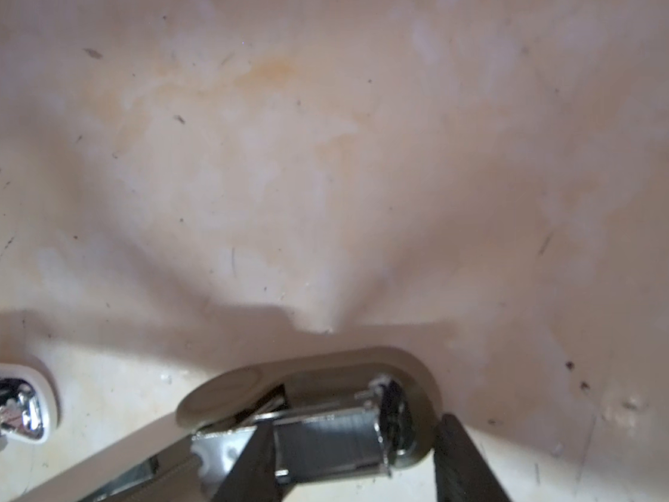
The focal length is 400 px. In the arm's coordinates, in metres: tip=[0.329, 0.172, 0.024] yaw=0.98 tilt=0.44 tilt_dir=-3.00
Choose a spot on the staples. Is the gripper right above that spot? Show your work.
Staples: pixel (329, 441)
Where the gripper would land: (348, 445)
Error right in the image: about -0.004 m
Error up in the image: about 0.003 m
Image right, in the arm's axes = (cos(yaw), sin(yaw)) = (cos(0.98), sin(0.98)) = (0.557, 0.830)
Image up, in the arm's axes = (-sin(yaw), cos(yaw)) = (-0.830, 0.557)
Move = error right * image right + error up * image up = -0.004 * (0.557, 0.830) + 0.003 * (-0.830, 0.557) = (-0.005, -0.002) m
Target = tip + move = (0.329, 0.172) + (-0.005, -0.002) = (0.324, 0.170) m
Distance to move = sqrt((-0.005)^2 + (-0.002)^2) = 0.005 m
Lined up (within 0.02 m)? 0.005 < 0.02, so yes
